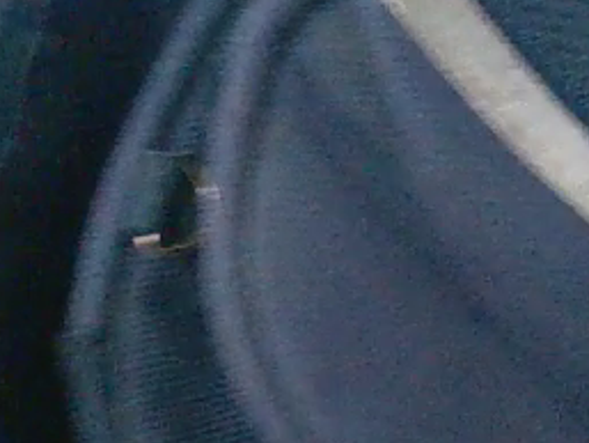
**Looking at this photo, what's the depth of the spot at pixel 163,340? (Unit: centimetres)**
11.4

**Find the distance between the spot at pixel 319,47 and the spot at pixel 163,340. (Unit: centimetres)**
4.1

**Give me the depth of the spot at pixel 319,47. (Unit: centimetres)**
11.7

**How much distance separates the camera from the spot at pixel 480,338? (Unit: centimetres)**
11.6

**is the spot at pixel 58,377 further away than 9 cm from cam
Write 1 for yes and 0 for no.**
1

**distance camera the spot at pixel 578,53
(Unit: centimetres)**
11.8

